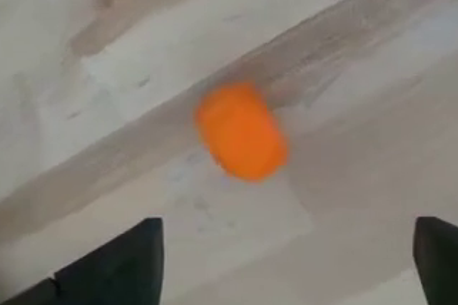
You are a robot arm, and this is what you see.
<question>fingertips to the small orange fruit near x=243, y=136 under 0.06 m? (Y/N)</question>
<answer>N</answer>
